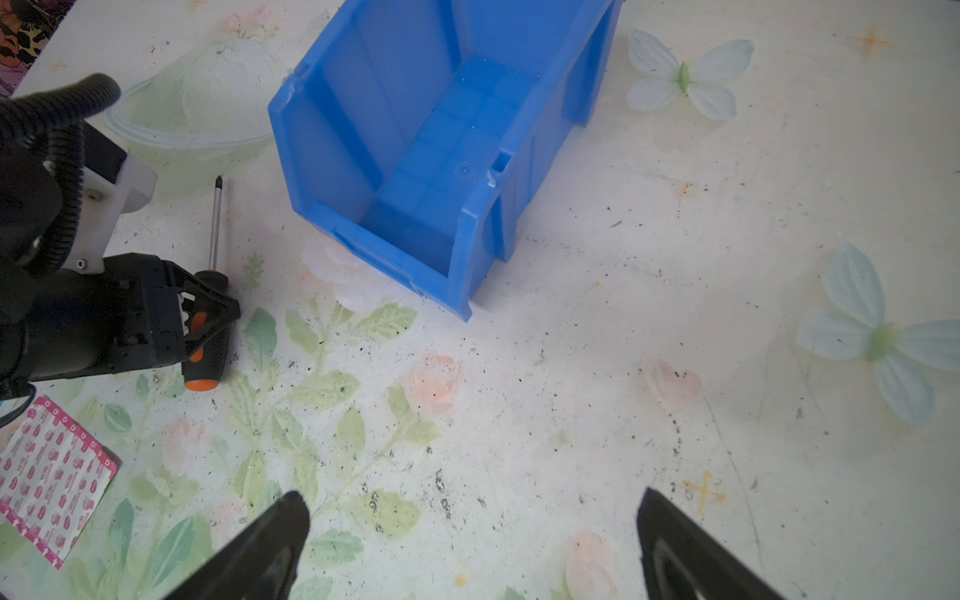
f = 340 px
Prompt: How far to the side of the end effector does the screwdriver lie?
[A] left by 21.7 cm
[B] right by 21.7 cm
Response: A

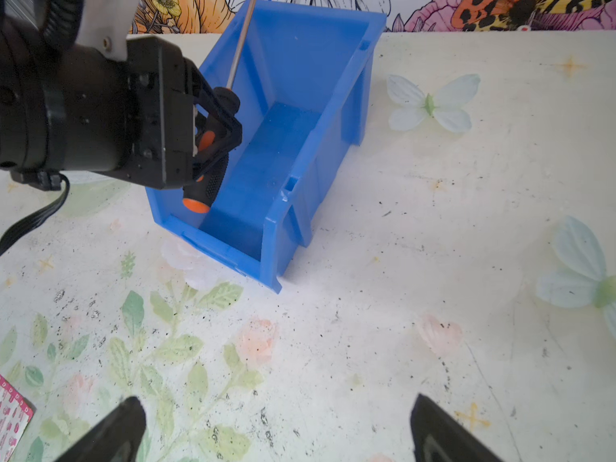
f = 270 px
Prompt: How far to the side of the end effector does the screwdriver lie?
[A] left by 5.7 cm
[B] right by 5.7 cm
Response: A

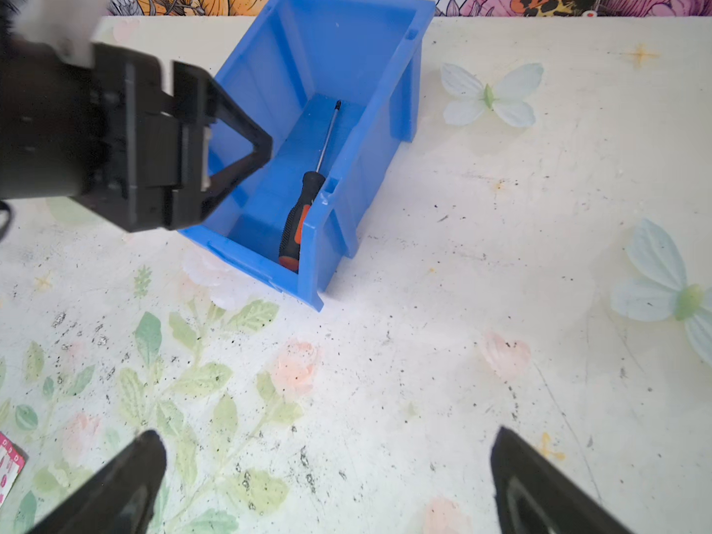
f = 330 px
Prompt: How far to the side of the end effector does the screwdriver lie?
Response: Left by 1.0 cm

